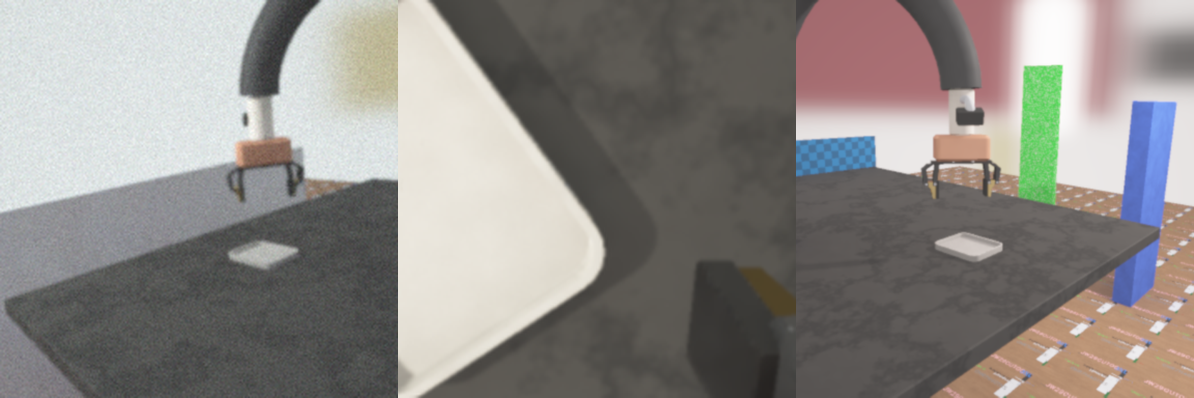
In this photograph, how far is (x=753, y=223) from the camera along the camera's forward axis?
26.8 centimetres

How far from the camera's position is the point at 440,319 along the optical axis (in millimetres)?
258

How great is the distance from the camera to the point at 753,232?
0.269 meters

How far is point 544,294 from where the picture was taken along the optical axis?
258 mm
